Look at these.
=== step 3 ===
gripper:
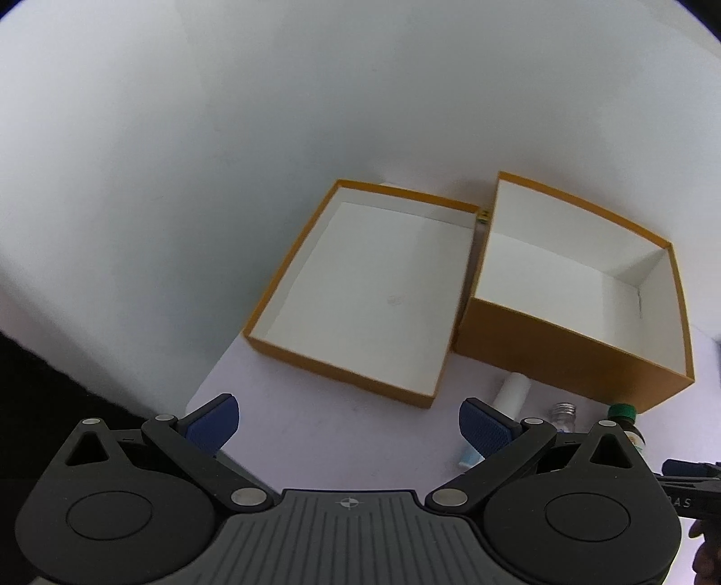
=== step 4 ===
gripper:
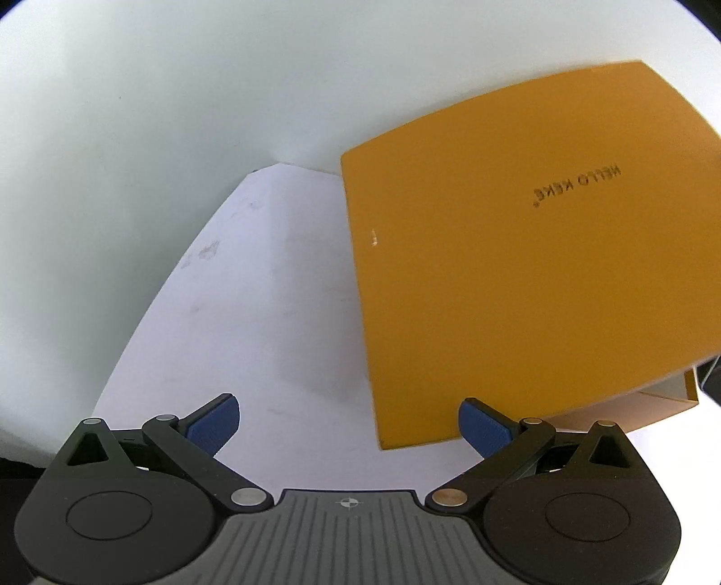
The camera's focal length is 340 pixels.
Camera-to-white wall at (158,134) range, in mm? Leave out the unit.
422

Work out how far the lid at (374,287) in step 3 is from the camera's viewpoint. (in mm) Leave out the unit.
456

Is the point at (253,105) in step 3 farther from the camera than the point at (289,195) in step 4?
Yep.

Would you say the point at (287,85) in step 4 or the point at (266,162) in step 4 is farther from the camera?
point at (266,162) in step 4

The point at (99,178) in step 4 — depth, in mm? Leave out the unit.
512

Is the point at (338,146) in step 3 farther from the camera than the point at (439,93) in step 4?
Yep.

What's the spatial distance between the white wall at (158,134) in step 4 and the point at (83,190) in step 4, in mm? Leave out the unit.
241

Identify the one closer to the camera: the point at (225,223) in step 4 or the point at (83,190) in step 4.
point at (225,223) in step 4

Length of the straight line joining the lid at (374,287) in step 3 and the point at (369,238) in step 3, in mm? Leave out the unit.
92

